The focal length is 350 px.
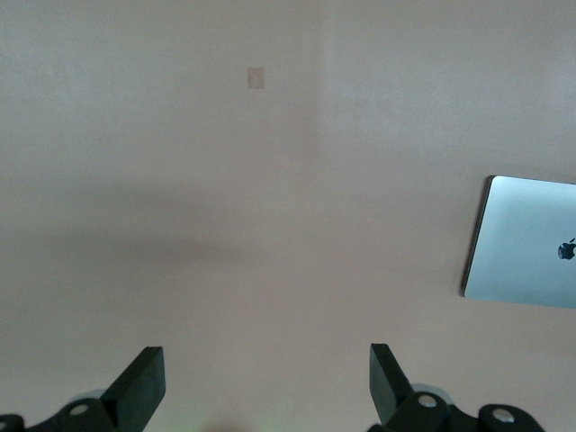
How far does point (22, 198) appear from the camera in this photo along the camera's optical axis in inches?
21.45

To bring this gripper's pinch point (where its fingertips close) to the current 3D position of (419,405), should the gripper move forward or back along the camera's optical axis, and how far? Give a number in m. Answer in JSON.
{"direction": "back", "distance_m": 0.062}

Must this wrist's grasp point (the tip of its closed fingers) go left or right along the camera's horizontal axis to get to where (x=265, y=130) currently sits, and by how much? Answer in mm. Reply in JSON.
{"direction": "left", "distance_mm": 29}

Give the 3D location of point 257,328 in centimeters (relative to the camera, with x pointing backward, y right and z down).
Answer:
(-60.3, -5.7, 18.7)

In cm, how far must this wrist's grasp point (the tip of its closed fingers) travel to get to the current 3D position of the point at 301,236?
40.5

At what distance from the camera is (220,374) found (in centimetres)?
62.3

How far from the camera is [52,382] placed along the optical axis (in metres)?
0.621

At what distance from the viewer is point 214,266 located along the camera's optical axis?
1.890ft

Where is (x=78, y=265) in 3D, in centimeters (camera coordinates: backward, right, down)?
(-57.2, -35.0, 7.6)

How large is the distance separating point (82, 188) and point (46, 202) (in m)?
0.063

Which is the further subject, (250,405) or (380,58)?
(250,405)

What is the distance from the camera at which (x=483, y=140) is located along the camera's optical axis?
53.7 centimetres

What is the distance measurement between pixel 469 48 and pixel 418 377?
55.4cm

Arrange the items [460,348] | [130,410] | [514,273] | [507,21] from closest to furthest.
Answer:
1. [130,410]
2. [507,21]
3. [514,273]
4. [460,348]

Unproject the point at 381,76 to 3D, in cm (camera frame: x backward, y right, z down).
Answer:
(-51.3, 13.4, -21.3)

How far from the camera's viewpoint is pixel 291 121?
1.725 feet

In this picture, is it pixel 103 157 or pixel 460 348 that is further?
pixel 460 348

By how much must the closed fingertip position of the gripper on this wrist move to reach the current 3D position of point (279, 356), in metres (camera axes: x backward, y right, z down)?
(-0.452, -0.010, 0.180)

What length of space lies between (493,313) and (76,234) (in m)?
0.716

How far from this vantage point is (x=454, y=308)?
1.971ft

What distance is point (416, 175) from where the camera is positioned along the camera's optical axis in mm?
547

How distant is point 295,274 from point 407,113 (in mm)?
308

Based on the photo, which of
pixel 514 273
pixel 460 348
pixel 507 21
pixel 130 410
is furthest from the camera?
pixel 460 348

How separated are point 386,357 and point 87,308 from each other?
1.981ft

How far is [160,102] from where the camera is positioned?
51.6 cm

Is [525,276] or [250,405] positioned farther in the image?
[250,405]

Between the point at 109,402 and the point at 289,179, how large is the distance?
0.454 metres
